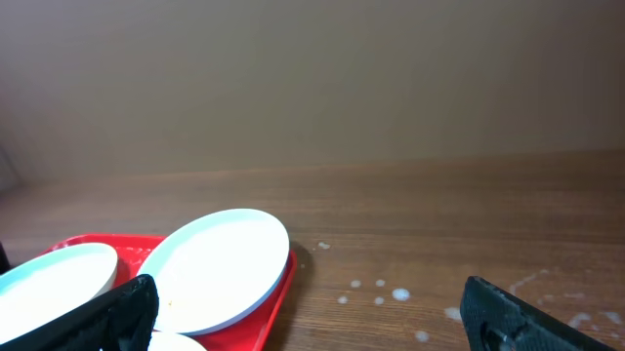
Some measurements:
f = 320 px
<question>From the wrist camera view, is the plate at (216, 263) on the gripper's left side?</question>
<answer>Yep.</answer>
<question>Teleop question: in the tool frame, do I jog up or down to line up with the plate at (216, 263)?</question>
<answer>Down.</answer>
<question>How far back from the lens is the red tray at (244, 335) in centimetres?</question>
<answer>30.2cm.</answer>
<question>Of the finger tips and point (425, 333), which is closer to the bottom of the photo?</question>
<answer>Point (425, 333).</answer>
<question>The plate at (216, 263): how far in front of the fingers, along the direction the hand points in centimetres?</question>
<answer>24.4cm.</answer>
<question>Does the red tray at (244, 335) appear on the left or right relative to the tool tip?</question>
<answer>Left.</answer>
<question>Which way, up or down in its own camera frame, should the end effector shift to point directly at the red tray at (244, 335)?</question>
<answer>Down.</answer>
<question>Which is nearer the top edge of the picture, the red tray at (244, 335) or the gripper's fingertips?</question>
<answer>The gripper's fingertips.</answer>
